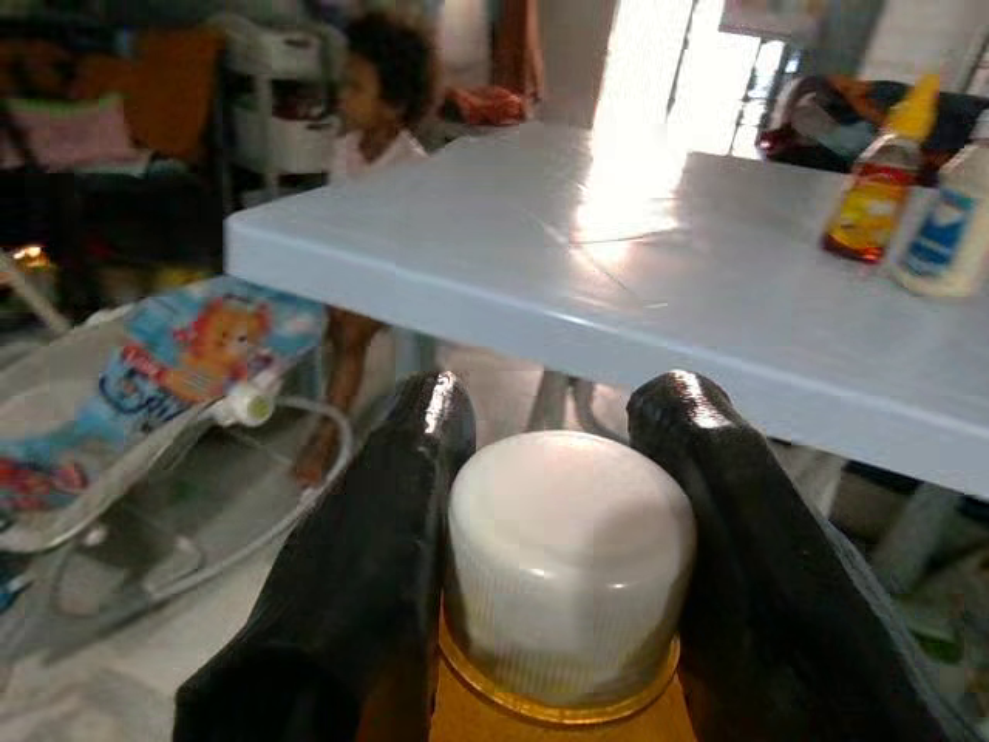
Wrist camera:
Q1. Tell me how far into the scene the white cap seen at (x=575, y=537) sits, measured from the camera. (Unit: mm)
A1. 65 millimeters from the camera.

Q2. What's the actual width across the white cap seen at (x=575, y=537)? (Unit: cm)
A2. Just about 2.5 centimeters.

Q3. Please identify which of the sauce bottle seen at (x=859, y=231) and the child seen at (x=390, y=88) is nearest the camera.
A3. Closer: the sauce bottle

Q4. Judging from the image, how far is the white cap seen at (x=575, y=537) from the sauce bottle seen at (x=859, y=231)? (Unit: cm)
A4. That's roughly 57.1 centimeters.

